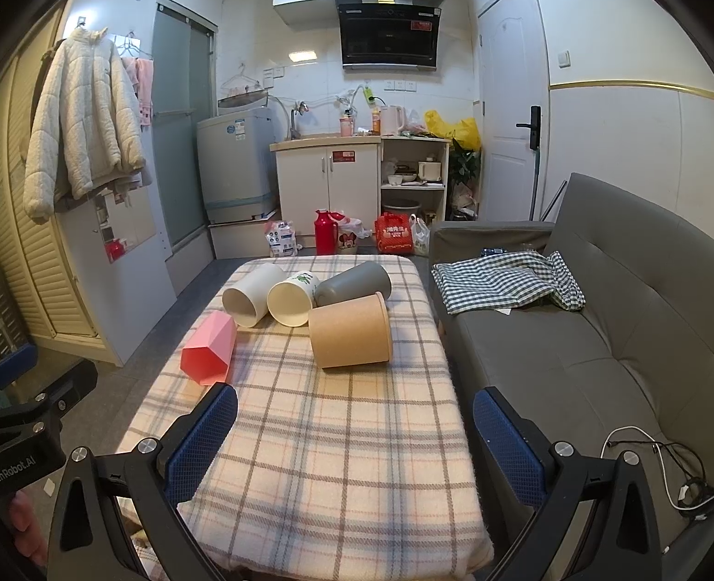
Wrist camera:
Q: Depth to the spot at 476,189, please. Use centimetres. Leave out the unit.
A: 203.1
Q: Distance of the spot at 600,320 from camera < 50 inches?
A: yep
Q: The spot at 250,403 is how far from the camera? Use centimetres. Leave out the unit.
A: 29.3
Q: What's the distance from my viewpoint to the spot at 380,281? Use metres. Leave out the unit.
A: 0.425
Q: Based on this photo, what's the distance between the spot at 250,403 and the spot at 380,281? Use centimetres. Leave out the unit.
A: 25.0
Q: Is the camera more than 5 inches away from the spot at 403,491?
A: yep
